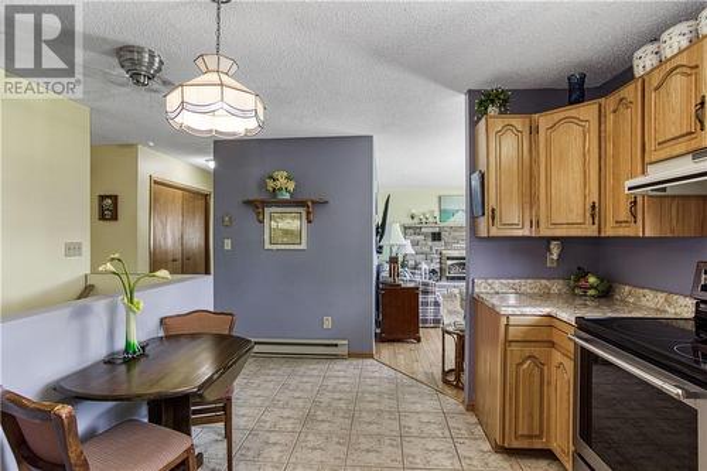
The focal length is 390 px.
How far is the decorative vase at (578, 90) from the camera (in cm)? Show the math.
Opposite edges: (576, 72), (576, 103)
Physical span ≈ 19.4 cm
Apparent span = 103 − 72 = 31 px
Distance = focal length × physical span ÷ apparent span = 390 × 19.4 ÷ 31 = 244.1 cm
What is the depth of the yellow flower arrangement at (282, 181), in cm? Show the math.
Opposite edges: (265, 181), (295, 181)
Physical span ≈ 30.9 cm
Apparent span = 295 − 265 = 30 px
Distance = focal length × physical span ÷ apparent span = 390 × 30.9 ÷ 30 = 401.7 cm
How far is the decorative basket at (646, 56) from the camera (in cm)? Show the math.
Opposite edges: (658, 40), (634, 76)
Physical span ≈ 21.1 cm
Apparent span = √((658 − 634)² + (76 − 40)²) = 43 px
Distance = focal length × physical span ÷ apparent span = 390 × 21.1 ÷ 43 = 191.4 cm
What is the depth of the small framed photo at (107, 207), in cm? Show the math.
Opposite edges: (107, 194), (107, 221)
Physical span ≈ 30.4 cm
Apparent span = 221 − 194 = 27 px
Distance = focal length × physical span ÷ apparent span = 390 × 30.4 ÷ 27 = 439.1 cm
